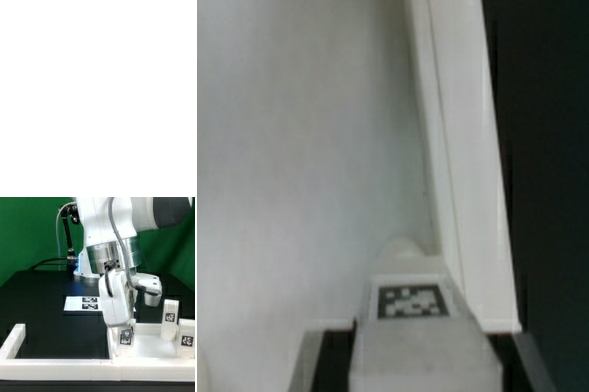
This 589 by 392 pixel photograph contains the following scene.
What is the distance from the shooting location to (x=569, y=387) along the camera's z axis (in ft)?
0.514

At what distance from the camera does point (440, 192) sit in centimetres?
12.3

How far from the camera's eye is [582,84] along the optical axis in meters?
0.149

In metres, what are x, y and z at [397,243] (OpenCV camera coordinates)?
(0.002, 0.013, 0.146)

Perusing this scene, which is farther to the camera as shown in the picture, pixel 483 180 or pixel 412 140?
pixel 412 140

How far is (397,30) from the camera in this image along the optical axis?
14.5 centimetres

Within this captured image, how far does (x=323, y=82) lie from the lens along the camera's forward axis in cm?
14.5

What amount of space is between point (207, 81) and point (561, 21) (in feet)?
0.573

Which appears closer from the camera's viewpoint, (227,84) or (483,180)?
(483,180)

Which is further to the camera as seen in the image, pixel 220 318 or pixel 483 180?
pixel 220 318

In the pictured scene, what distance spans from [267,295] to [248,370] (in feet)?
0.078

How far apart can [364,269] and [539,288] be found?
9.1cm

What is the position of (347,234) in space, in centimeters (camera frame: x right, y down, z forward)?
(-2.3, 1.1, 14.9)

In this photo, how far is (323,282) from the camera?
150 mm

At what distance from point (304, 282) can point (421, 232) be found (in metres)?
0.061

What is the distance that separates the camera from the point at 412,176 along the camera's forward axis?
5.85 inches

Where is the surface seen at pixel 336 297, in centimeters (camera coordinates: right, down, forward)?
(-2.9, 2.9, 15.0)

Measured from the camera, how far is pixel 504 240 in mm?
124

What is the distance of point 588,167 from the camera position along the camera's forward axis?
0.151 meters

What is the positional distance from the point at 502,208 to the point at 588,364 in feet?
0.269

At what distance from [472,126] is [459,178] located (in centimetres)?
1.3
